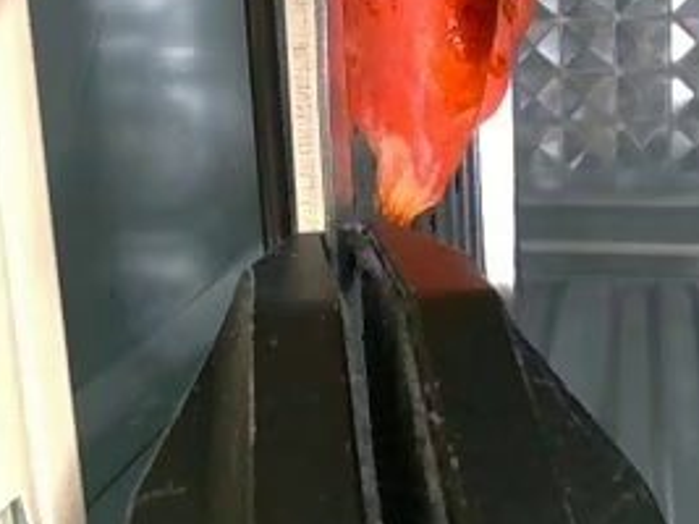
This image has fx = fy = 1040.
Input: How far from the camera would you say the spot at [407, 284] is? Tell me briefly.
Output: 7.9 centimetres, roughly.
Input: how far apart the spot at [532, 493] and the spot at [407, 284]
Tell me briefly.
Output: Around 2.0 centimetres, point to point.
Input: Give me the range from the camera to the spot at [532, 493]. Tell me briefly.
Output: About 6.5 centimetres from the camera.
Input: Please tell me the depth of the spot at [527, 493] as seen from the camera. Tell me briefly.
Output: The camera is 6.5 centimetres from the spot at [527, 493].
